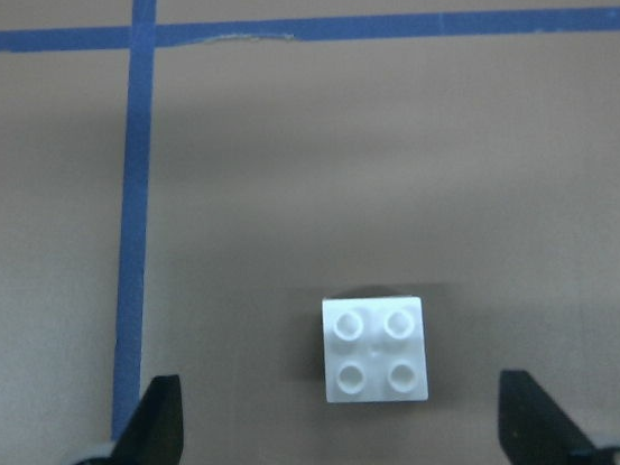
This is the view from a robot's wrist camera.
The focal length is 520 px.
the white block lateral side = right
